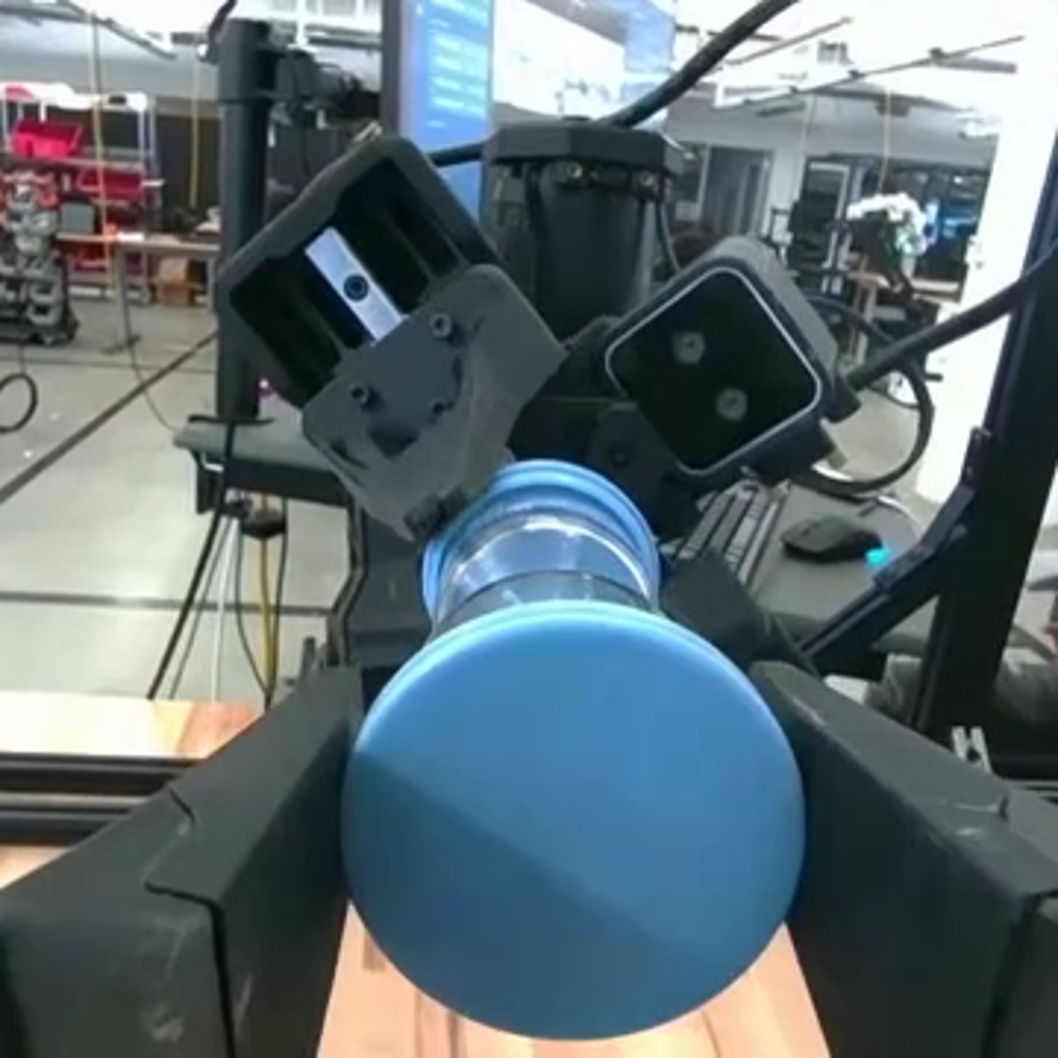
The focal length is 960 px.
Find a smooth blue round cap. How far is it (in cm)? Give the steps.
Position in the image: (571, 812)
Endpoints: (345, 819), (803, 819)
Apparent size = 803 - 345 = 458 px
Actual size ≈ 4.1 cm
Distance = focal length * actual size / apparent size = 960 * 4.1 / 458 = 8.6 cm
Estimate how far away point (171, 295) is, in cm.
544.3
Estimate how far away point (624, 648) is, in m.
0.08
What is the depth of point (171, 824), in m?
0.07
